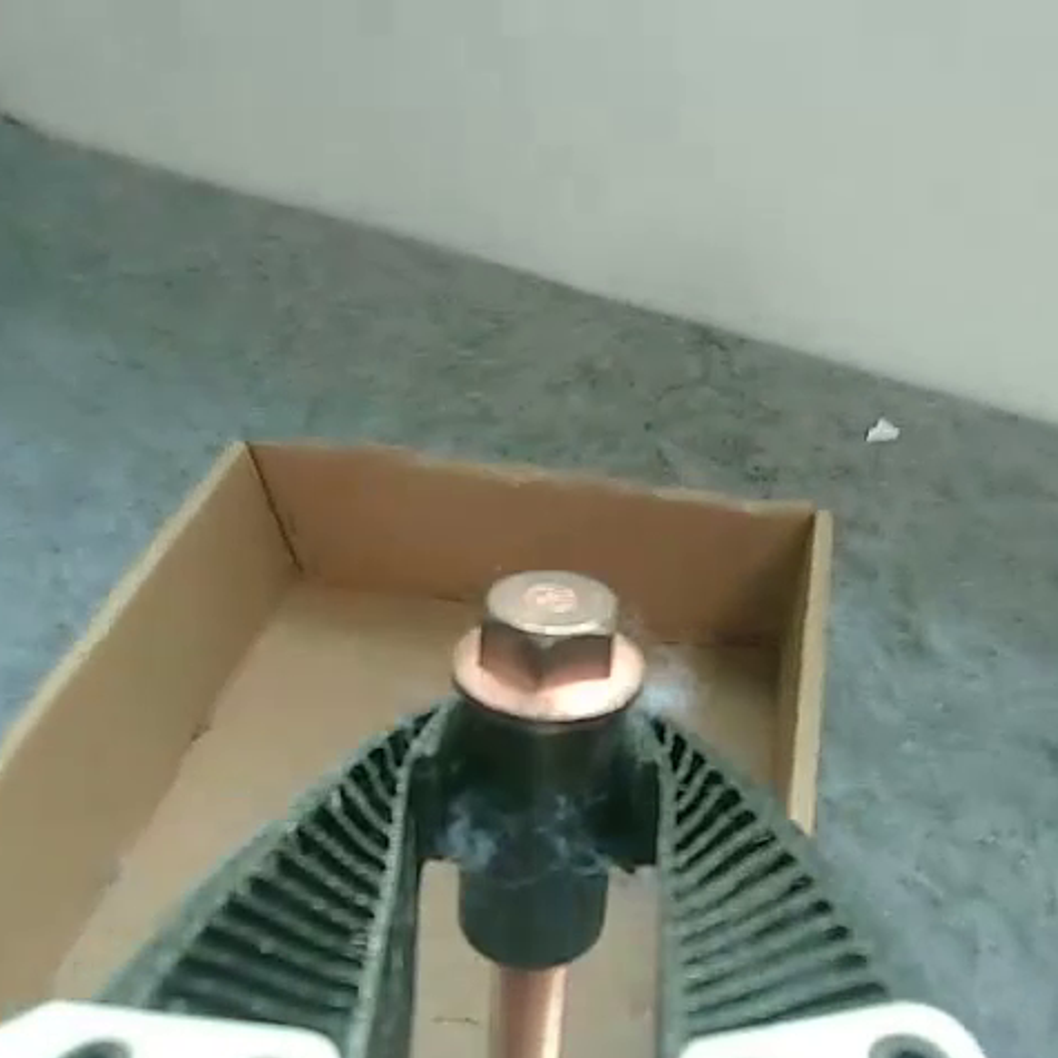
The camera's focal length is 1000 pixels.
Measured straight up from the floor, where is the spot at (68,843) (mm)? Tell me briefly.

Its height is 26 millimetres.

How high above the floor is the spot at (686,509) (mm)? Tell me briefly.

Its height is 48 millimetres.

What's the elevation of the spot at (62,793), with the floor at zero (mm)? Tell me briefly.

It's 36 millimetres up.

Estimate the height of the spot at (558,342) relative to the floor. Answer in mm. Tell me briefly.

It's 0 millimetres up.

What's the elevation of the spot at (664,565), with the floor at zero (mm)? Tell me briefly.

Its height is 29 millimetres.

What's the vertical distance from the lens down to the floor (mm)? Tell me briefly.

The camera is at 214 millimetres.

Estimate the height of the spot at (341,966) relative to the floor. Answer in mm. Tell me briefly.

Its height is 130 millimetres.

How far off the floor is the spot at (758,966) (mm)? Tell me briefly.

It's 130 millimetres up.

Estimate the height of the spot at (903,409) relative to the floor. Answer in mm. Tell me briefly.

Its height is 0 millimetres.

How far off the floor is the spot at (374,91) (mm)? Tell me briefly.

It's 61 millimetres up.

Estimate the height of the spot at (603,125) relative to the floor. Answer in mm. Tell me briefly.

Its height is 67 millimetres.

